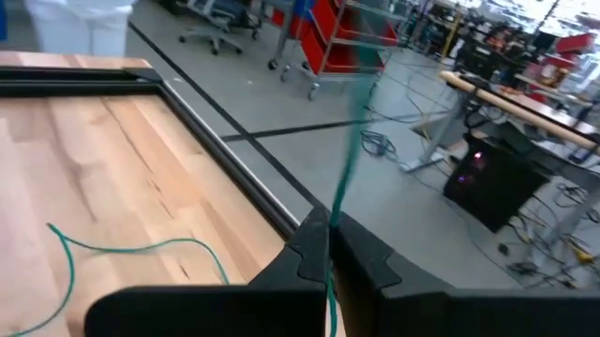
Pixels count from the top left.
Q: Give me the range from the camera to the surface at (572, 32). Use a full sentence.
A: From the lens, the surface at (572, 32) is about 401 centimeters away.
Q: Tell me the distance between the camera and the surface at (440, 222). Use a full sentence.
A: The surface at (440, 222) lies at roughly 194 centimeters from the camera.
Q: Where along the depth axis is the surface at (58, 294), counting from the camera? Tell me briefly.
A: The camera depth at the surface at (58, 294) is 26 centimeters.
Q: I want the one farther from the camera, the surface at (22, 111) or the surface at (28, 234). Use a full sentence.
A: Of the surface at (22, 111) and the surface at (28, 234), the more distant from the viewpoint is the surface at (22, 111).
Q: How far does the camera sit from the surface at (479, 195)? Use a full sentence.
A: The distance between the camera and the surface at (479, 195) comes out to 209 centimeters.
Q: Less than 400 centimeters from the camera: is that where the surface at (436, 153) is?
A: yes
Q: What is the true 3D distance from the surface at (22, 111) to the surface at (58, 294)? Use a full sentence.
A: The distance of the surface at (22, 111) from the surface at (58, 294) is about 32 centimeters.
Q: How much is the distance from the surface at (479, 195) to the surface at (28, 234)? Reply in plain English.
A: Straight-line distance, the surface at (479, 195) to the surface at (28, 234): 234 centimeters.
